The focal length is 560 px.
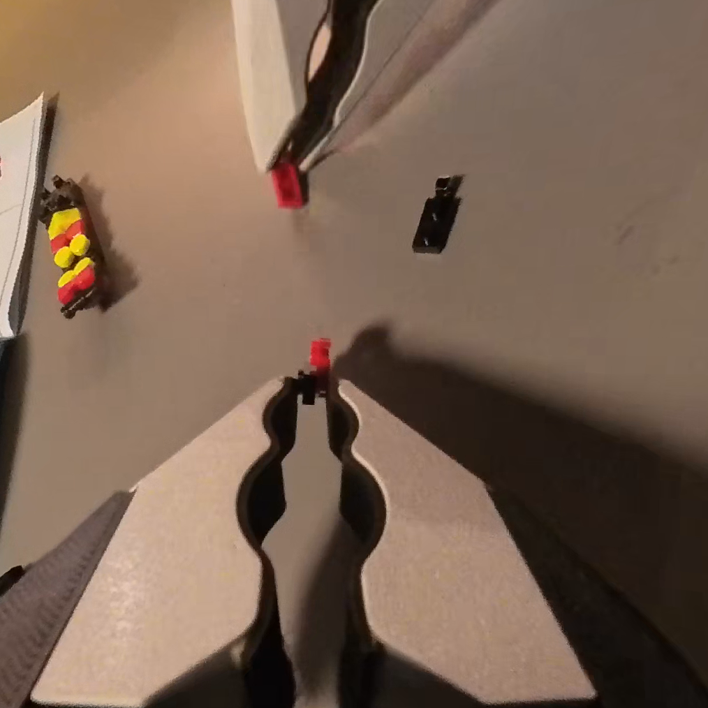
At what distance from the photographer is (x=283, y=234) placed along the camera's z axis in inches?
7.75

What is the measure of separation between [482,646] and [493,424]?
80mm

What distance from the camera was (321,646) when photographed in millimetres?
131

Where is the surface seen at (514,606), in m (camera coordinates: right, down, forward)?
(0.021, 0.035, 0.073)

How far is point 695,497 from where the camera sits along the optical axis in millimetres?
121

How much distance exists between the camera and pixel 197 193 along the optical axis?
222 mm

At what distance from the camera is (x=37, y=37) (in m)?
0.326

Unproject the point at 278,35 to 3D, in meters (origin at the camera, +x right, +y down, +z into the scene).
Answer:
(-0.021, -0.081, 0.162)

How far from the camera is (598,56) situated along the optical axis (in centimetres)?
18.2

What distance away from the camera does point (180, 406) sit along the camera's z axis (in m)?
0.180

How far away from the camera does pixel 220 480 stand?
9.4 centimetres

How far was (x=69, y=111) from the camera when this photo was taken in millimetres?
282

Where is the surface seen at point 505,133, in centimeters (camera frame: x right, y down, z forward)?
(4.3, -6.1, 18.2)
